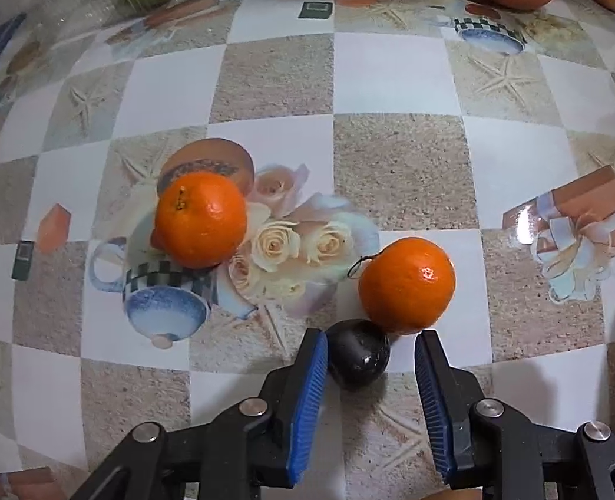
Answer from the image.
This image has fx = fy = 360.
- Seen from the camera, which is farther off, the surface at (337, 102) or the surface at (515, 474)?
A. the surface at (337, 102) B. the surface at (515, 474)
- A. the surface at (337, 102)
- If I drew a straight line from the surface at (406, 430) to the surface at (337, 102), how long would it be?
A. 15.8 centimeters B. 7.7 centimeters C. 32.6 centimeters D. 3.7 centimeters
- A. 15.8 centimeters
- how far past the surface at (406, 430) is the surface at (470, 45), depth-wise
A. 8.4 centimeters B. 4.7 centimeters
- B. 4.7 centimeters
